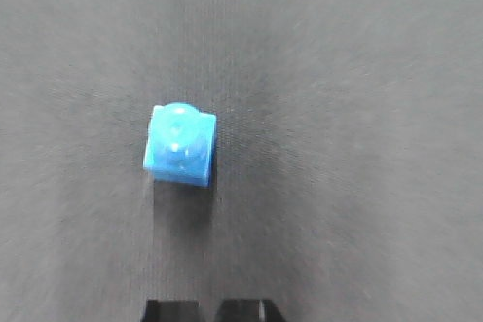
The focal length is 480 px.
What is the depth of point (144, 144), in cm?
27.8
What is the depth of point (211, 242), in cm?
27.1
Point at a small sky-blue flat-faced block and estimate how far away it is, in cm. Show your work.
Location: (180, 143)
Endpoints: (148, 138), (213, 147)
Size in pixels = sqrt((213 - 148)^2 + (147 - 138)^2) = 66 px
Physical size: about 3.2 cm
Distance from the camera = focal length * physical size / size in pixels = 480 * 3.2 / 66 = 23.3 cm
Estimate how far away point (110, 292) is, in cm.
26.8
